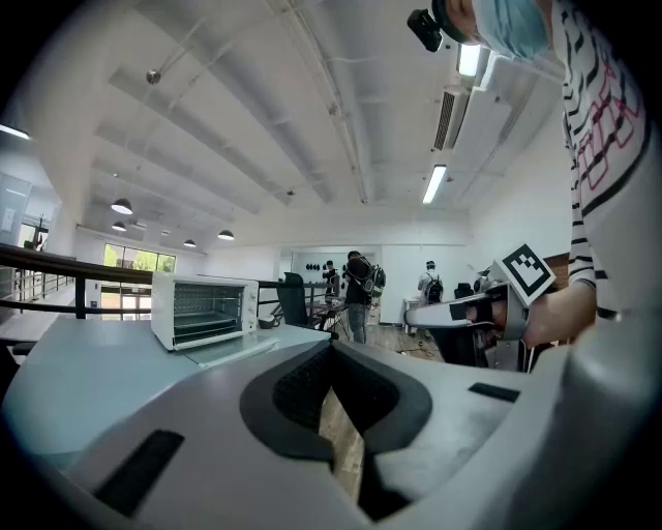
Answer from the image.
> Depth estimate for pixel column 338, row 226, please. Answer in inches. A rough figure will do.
192 in
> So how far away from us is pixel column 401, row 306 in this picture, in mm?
3945 mm
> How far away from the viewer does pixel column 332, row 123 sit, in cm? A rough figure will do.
205 cm
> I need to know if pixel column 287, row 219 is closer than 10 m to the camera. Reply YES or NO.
YES
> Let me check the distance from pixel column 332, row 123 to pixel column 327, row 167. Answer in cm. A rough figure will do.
141 cm
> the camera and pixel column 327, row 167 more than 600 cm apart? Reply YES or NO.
NO
